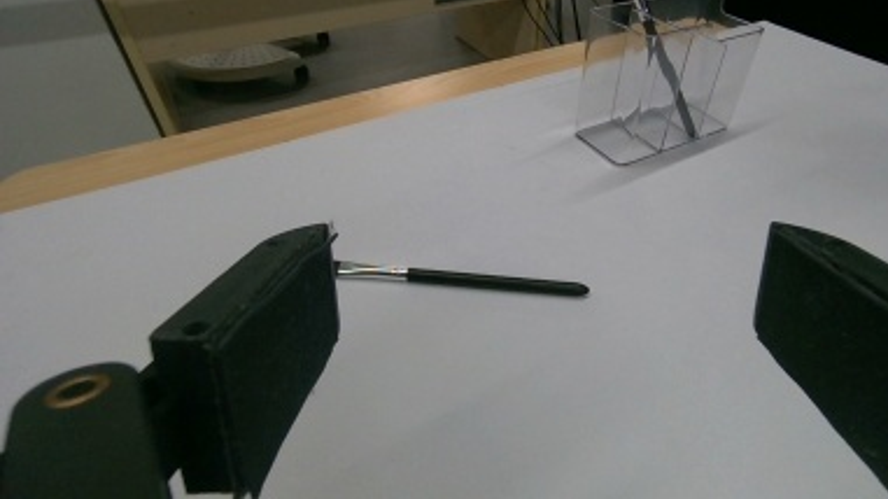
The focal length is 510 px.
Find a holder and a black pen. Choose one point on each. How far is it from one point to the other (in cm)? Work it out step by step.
Holder: pixel (663, 80), depth ≈ 34.9 cm
Black pen: pixel (348, 269), depth ≈ 29.6 cm
Offset in the image plane ≈ 23.8 cm
Depth offset = 34.9 − 29.6 = 5.3 cm
Total distance = √(offset in the image plane² + depth offset²) = √(23.8² + 5.3²) = 24.4 cm
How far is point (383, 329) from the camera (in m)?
0.264
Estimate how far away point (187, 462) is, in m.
0.065
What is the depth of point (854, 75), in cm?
52.0
